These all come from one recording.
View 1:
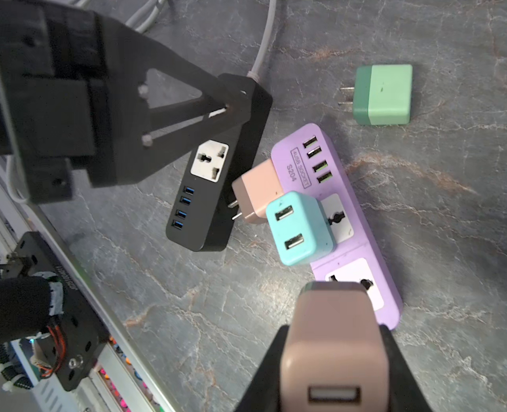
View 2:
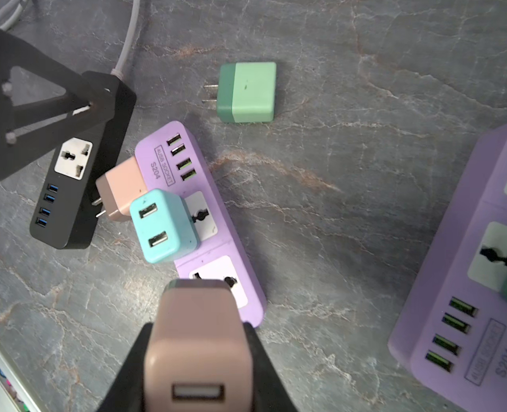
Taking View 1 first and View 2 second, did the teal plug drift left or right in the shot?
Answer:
left
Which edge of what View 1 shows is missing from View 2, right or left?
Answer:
left
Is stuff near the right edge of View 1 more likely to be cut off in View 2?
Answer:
no
